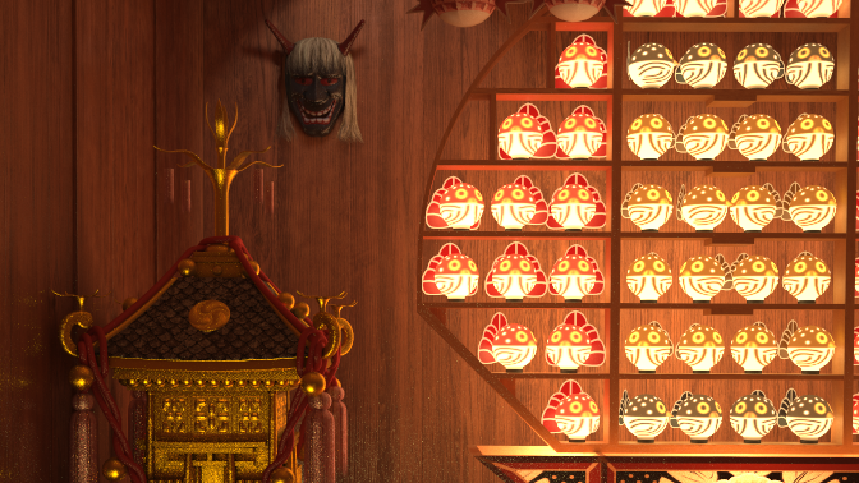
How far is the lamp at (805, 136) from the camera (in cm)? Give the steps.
Edges: (783, 136), (834, 136)
Physical size ≈ 15.9 cm
Size in the image = 834 - 783 = 51 px
Focal length ≈ 1130 px
Depth = focal length * physical size / size in the image = 1130 * 15.9 / 51 = 352.3 cm
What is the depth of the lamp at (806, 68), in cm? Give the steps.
Edges: (786, 66), (834, 66)
Physical size ≈ 15.2 cm
Size in the image = 834 - 786 = 48 px
Depth = focal length * physical size / size in the image = 1130 * 15.2 / 48 = 357.8 cm
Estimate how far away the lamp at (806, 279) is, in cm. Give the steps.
Edges: (821, 259), (791, 295)
Physical size ≈ 14.6 cm
Size in the image = sqrt((821 - 791)^2 + (295 - 259)^2) = 47 px
Depth = focal length * physical size / size in the image = 1130 * 14.6 / 47 = 351.0 cm
